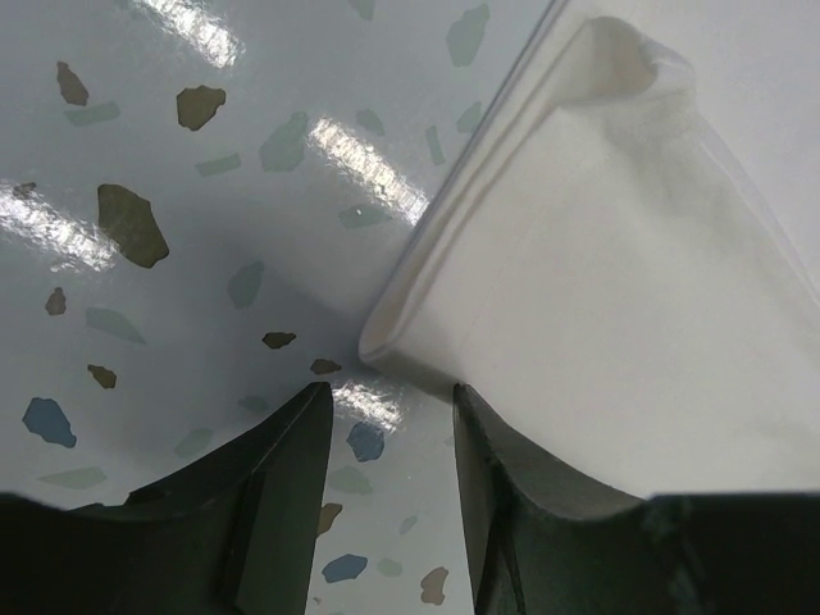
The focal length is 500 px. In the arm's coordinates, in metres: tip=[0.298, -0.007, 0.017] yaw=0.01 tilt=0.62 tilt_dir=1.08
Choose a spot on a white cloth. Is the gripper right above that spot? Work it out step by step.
White cloth: at (602, 276)
Where the gripper would land: (381, 380)
Error right in the image ≈ 0.078 m
Error up in the image ≈ 0.028 m
Image right, in the arm's axes = (cos(yaw), sin(yaw)) = (cos(0.01), sin(0.01)) = (1.000, 0.010)
Image up, in the arm's axes = (-sin(yaw), cos(yaw)) = (-0.010, 1.000)
Move = error right × image right + error up × image up = 0.078 × (1.000, 0.010) + 0.028 × (-0.010, 1.000) = (0.078, 0.029) m
Goal = tip + move = (0.298, -0.007) + (0.078, 0.029) = (0.376, 0.022) m
Length of the move = √(0.078² + 0.029²) = 0.083 m
Lined up (within 0.02 m)? 0.083 ≥ 0.02, so no
